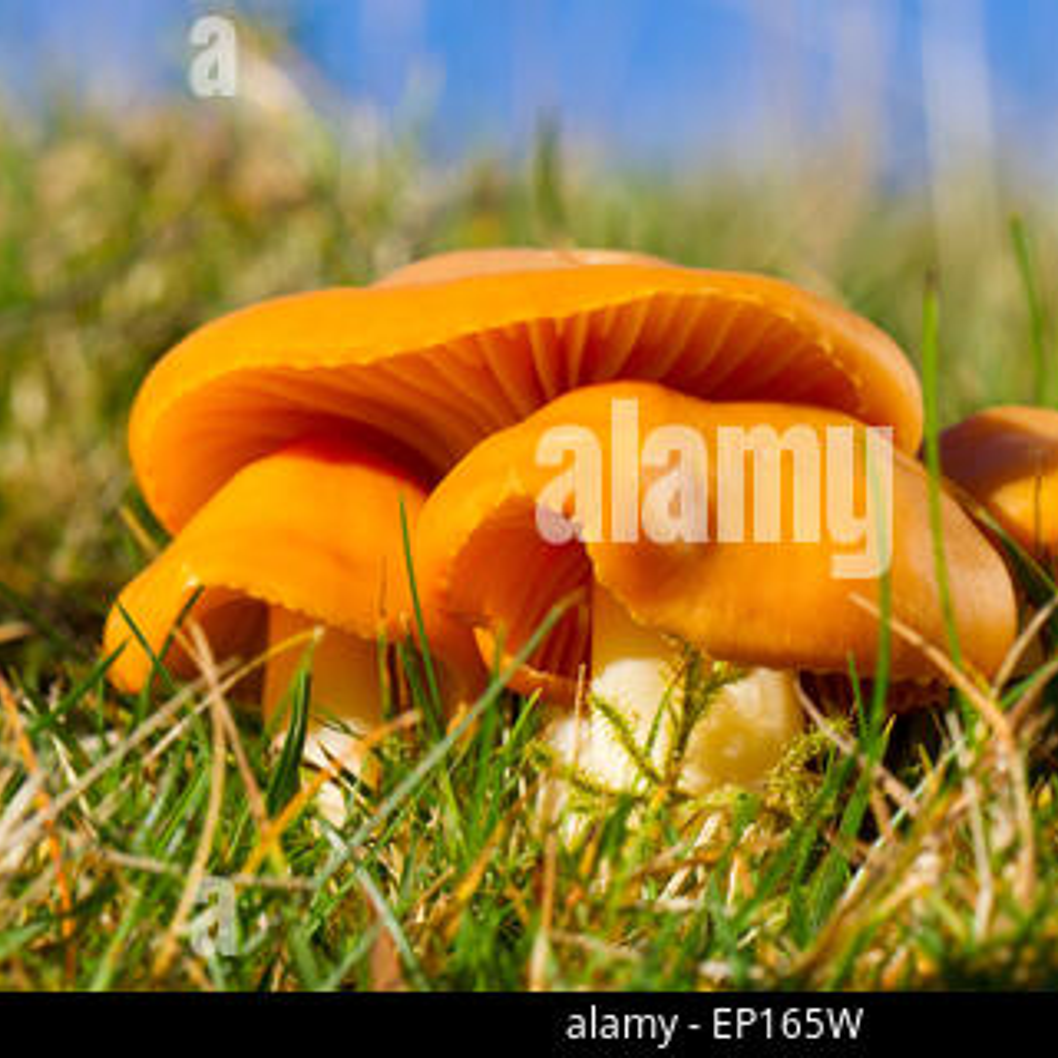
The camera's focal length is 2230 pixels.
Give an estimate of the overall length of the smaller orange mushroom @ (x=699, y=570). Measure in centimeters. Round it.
4 cm
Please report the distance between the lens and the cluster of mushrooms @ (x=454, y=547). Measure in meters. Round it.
0.17 m
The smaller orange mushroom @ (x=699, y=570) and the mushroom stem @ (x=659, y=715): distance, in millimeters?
17 mm
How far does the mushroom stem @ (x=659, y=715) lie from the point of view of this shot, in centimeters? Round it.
17 cm
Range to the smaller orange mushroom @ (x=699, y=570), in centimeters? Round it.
16 cm
